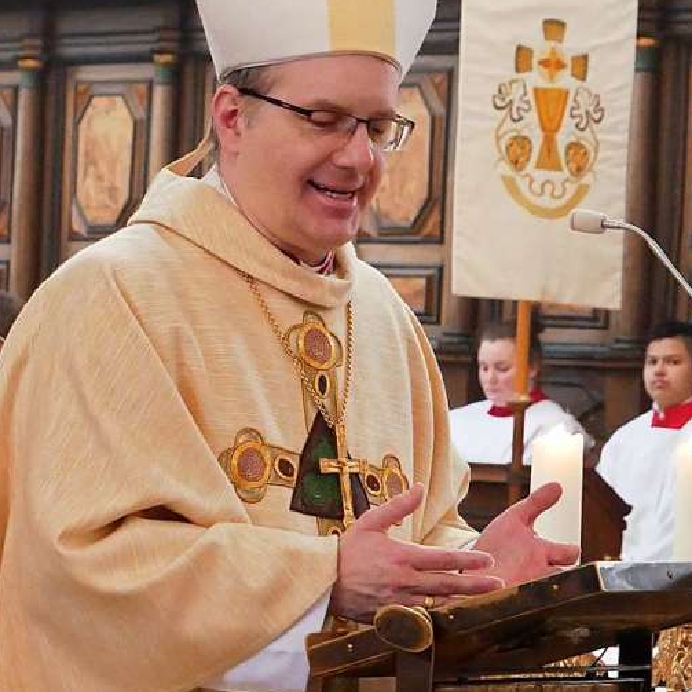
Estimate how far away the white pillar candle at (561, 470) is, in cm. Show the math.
Edges: (558, 425), (554, 543)
Physical span ≈ 22.4 cm
Span in pixels = sqrt((558 - 554)^2 + (543 - 425)^2) = 118 px
Focal length ≈ 2170 px
Distance = focal length * physical span / span in pixels = 2170 * 22.4 / 118 = 411.9 cm
